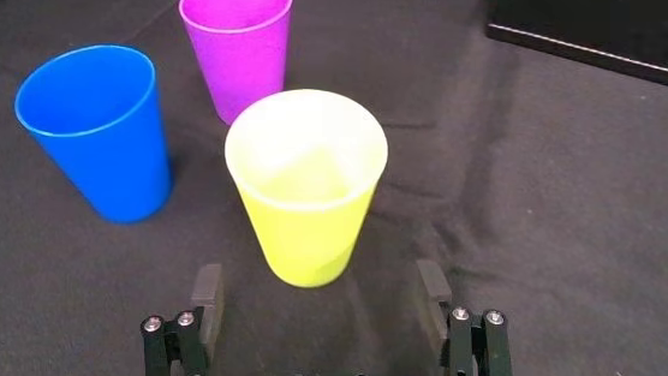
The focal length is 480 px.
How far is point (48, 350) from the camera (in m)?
0.216
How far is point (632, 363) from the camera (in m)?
0.204
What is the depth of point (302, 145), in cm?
22.3
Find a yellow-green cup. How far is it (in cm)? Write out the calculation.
Location: (305, 150)
Opposite edges: (281, 92), (350, 256)
Size in pixels = sqrt((350 - 281)**2 + (256 - 92)**2) = 178 px
Real size ~ 8.1 cm
Distance from the camera = focal length * real size / size in pixels = 480 * 8.1 / 178 = 21.8 cm
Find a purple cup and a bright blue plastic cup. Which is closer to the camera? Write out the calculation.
Purple cup: at (233, 15), depth ~ 30.9 cm
Bright blue plastic cup: at (87, 105), depth ~ 25.7 cm
Depths: 25.7 < 30.9
Closer to the camera: bright blue plastic cup
